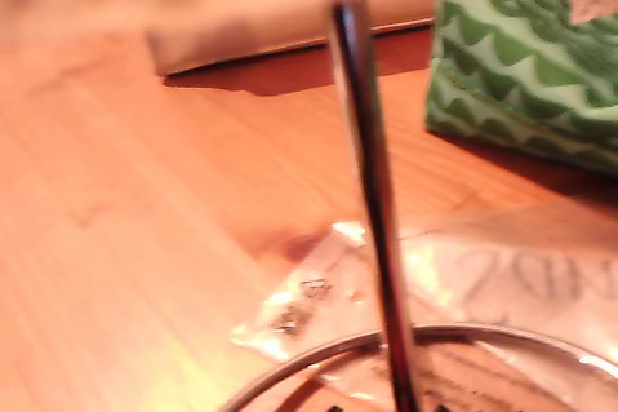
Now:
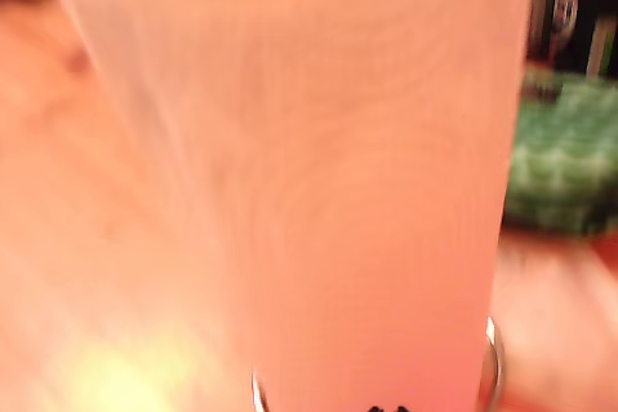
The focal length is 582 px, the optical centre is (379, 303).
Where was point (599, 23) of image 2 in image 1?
out of view
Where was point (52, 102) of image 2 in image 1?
[69, 63]
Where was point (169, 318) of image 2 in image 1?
[129, 358]
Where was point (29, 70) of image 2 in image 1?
[57, 32]
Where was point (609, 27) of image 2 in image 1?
out of view
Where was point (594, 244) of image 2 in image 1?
out of view
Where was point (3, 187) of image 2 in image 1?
out of view
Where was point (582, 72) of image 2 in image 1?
out of view
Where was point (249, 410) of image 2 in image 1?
out of view
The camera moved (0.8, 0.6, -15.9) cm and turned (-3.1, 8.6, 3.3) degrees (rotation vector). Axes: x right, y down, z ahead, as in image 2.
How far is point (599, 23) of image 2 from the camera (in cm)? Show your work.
Match in image 1: out of view, so can't triangulate
Depth by eye ≈ 41.2 cm
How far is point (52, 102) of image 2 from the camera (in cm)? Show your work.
Match in image 1: (69, 63)
Lens distortion: small
Corrected for the turn = (69, 63) rotated by (3.1, -8.6, -3.3) degrees = (-81, 21)
Parallax in x = -81 − 52 = -133 px
Pixels from centre = -81 − 379 = -460 px
Depth = (focal length × move right − pixels from centre × move ahead) ÷ parallax = (582 × 0.8 − (-460) × (-15.9)) ÷ (-133) = (465.6 − 7314) ÷ (-133) = -6848.4 ÷ (-133) = 51.5 cm
